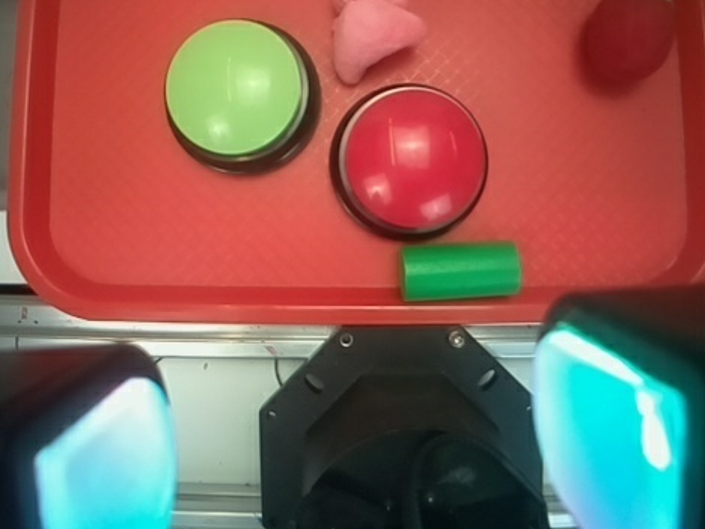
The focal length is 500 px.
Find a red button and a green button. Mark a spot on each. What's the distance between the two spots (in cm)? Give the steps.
Red button: pixel (410, 155), depth ~ 24.9 cm
Green button: pixel (235, 89), depth ~ 24.9 cm
Gap in the image plane ~ 9.4 cm
Depth gap = 24.9 - 24.9 = 0.0 cm
Distance = sqrt(gap in the image plane**2 + depth gap**2) = sqrt(9.4**2 + 0.0**2) = 9.4 cm
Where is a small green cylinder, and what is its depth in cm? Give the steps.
Location: (463, 270)
Opposite edges: (403, 274), (522, 269)
Span in pixels = sqrt((522 - 403)**2 + (274 - 269)**2) = 119 px
Actual span ~ 6.4 cm
Depth = focal length * actual span / span in pixels = 500 * 6.4 / 119 = 26.9 cm
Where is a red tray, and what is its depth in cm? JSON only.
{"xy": [98, 217], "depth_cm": 27.8}
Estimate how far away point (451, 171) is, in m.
0.25
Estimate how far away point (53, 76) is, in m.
0.28
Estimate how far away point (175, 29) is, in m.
0.28
